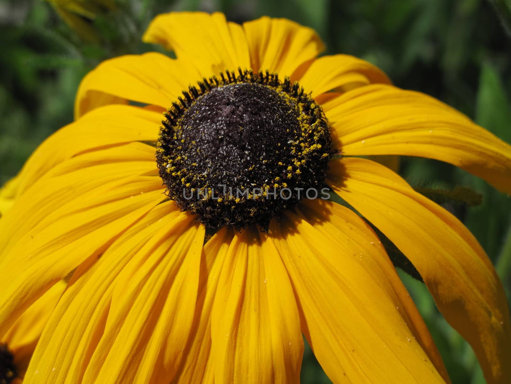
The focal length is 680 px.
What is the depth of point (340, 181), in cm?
7.2
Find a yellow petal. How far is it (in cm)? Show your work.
Pixel: (90, 138)
Endpoints: (20, 172), (159, 114)
Apparent size = sqrt((159 - 20)**2 + (172 - 114)**2) = 151 px
Actual size ~ 1.8 cm
Distance from the camera = focal length * actual size / apparent size = 680 * 1.8 / 151 = 8.1 cm
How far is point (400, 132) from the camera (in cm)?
7.4
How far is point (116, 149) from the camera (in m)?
0.078
